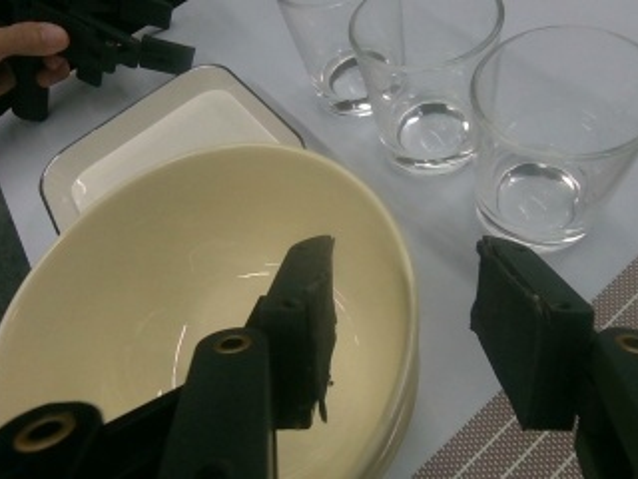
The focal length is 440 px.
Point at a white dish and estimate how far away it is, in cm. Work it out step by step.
Position in the image: (204, 112)
Opposite edges: (43, 180), (262, 101)
Apparent size = √((262 − 43)² + (180 − 101)²) = 233 px
Actual size ≈ 15.9 cm
Depth = focal length × actual size ÷ apparent size = 440 × 15.9 ÷ 233 = 30.0 cm
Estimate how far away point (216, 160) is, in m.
0.15
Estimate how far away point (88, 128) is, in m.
0.34
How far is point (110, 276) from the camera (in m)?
0.16
